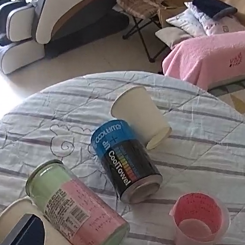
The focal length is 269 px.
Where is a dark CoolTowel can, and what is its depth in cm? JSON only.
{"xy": [127, 163], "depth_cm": 35.6}
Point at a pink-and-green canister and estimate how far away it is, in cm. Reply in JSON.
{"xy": [76, 210], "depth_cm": 29.5}
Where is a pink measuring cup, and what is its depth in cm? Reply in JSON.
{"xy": [198, 221], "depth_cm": 36.7}
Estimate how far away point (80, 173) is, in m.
0.40
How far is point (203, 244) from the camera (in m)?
0.31
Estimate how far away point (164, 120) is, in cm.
43.1
